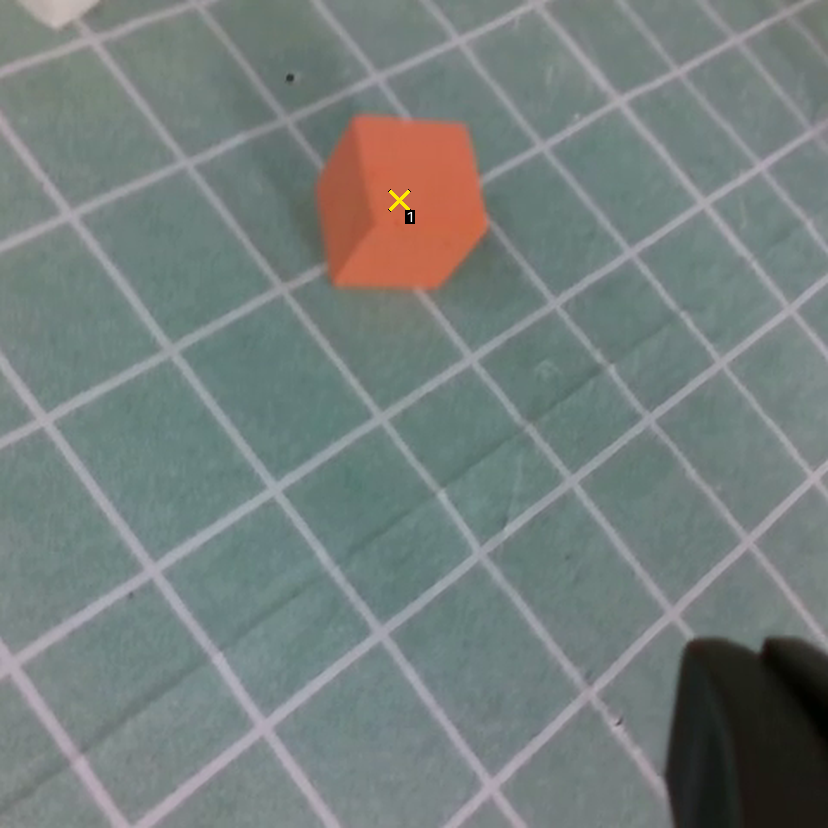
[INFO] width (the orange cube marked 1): 5 centimetres
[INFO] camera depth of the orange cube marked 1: 29 centimetres
